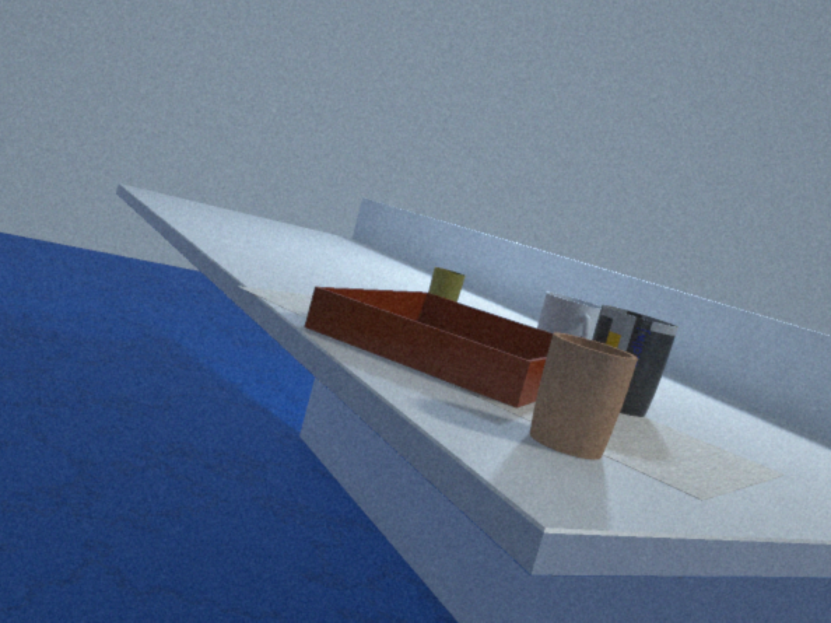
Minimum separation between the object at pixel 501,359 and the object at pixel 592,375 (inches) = 2
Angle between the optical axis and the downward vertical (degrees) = 82
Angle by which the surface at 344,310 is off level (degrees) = 90
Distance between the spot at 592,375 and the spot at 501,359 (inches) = 6
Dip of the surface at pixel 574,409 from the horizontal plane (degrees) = 87
